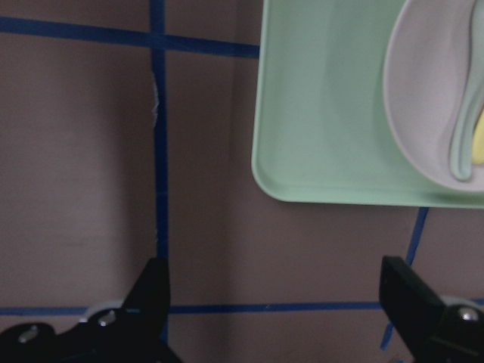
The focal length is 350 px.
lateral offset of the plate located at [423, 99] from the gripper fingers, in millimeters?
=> right: 129mm
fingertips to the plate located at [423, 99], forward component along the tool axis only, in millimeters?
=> approximately 153mm
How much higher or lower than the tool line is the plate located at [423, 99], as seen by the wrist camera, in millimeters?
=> up: 76mm
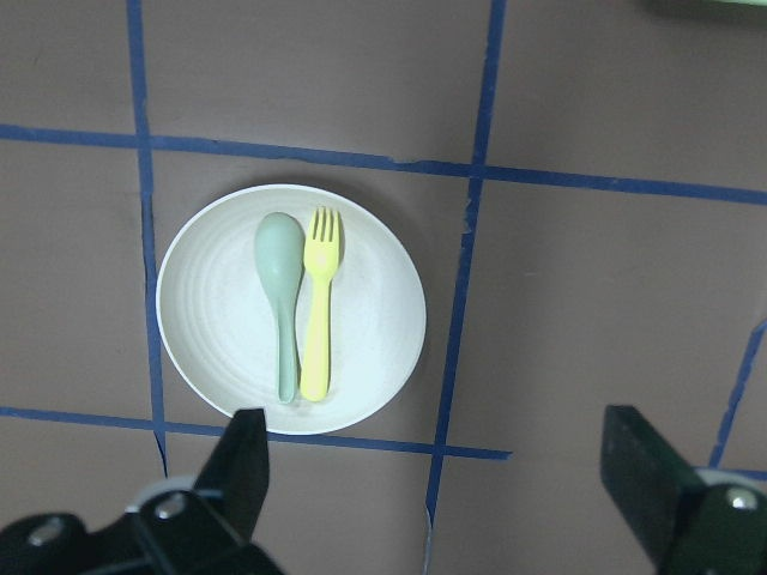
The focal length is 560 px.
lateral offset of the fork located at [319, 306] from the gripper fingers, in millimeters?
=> left: 74mm
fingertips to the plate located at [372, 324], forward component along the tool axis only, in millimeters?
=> approximately 280mm
